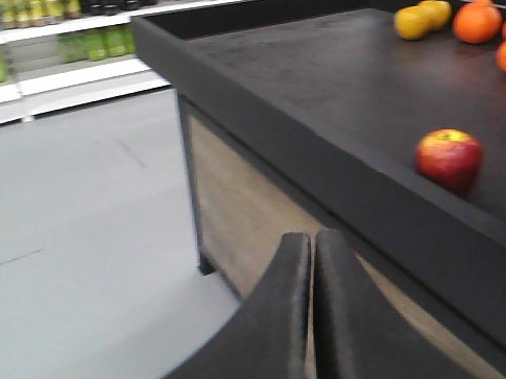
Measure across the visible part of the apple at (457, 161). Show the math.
True size ≈ 7.0 cm
Edges: (420, 143), (478, 172)
Size in the image = sqrt((478 - 420)^2 + (172 - 143)^2) = 65 px
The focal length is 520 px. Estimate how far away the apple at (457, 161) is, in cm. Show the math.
Distance from the camera = focal length * true size / size in the image = 520 * 7.0 / 65 = 56.0 cm
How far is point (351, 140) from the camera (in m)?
0.614
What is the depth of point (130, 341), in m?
1.325
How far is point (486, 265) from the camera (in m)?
0.450
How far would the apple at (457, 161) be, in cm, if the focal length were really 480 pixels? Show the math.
Distance from the camera = focal length * true size / size in the image = 480 * 7.0 / 65 = 51.7 cm
